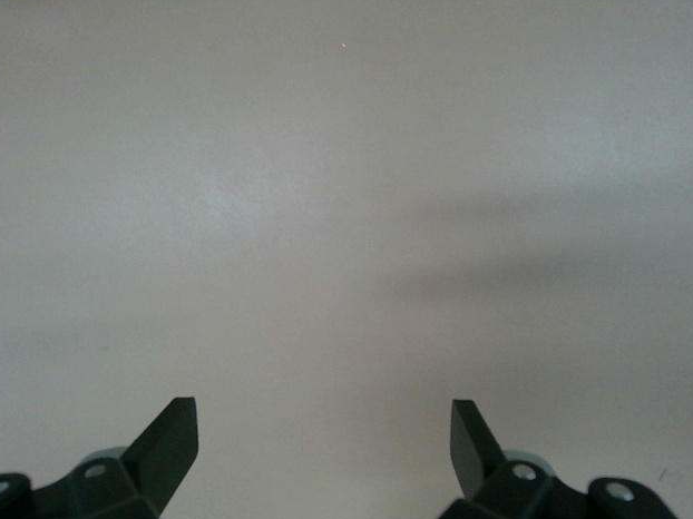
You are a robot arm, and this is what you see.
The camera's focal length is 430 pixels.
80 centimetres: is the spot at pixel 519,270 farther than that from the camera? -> no
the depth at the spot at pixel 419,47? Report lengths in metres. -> 0.501 metres
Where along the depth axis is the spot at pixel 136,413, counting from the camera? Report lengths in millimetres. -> 604 millimetres
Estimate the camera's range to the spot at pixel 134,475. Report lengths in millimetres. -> 106 millimetres
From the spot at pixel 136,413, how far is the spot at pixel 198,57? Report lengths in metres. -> 0.482 metres
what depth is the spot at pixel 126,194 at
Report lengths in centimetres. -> 54.9 centimetres
